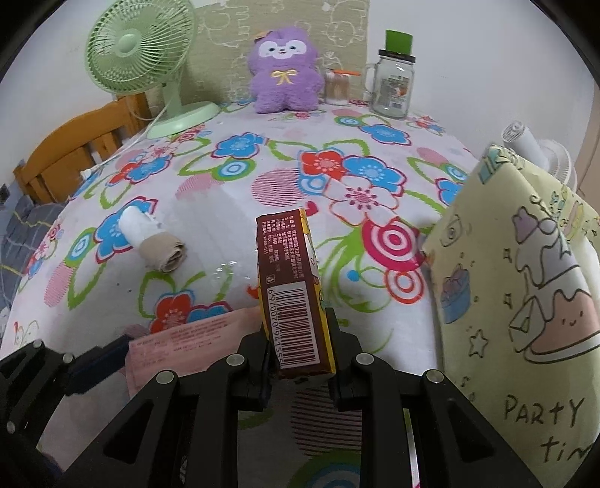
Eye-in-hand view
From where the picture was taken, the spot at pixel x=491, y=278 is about 7.4 centimetres away.
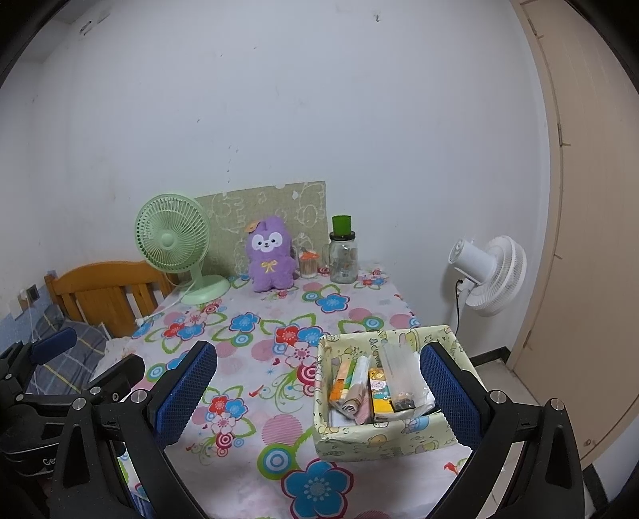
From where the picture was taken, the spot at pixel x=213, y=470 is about 22.6 centimetres away.
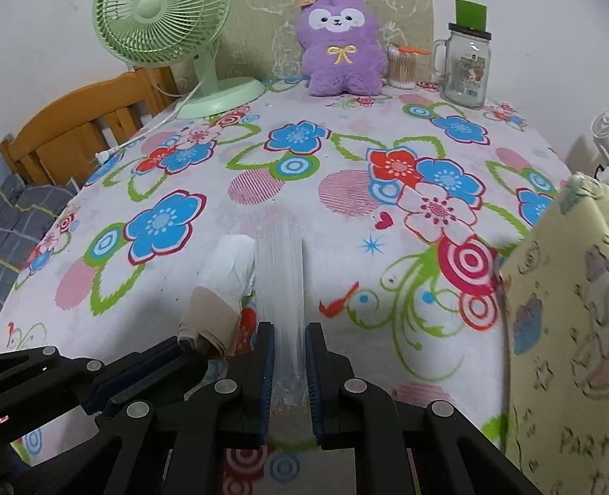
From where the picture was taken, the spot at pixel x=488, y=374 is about 12.6 centimetres away.
